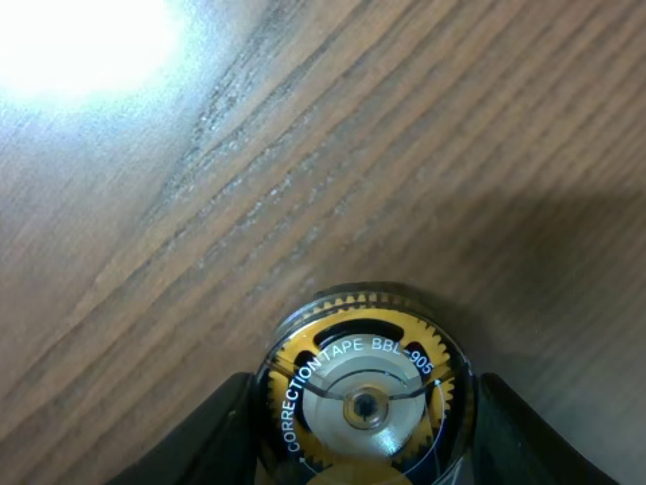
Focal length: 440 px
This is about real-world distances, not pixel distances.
So how far is point (85,185) from point (84,437)?

60 millimeters.

What's the distance from my viewpoint to point (338,116)?

98 millimeters.

Let me know whether point (244,136) is farther from the camera than 47 millimeters.

Yes.

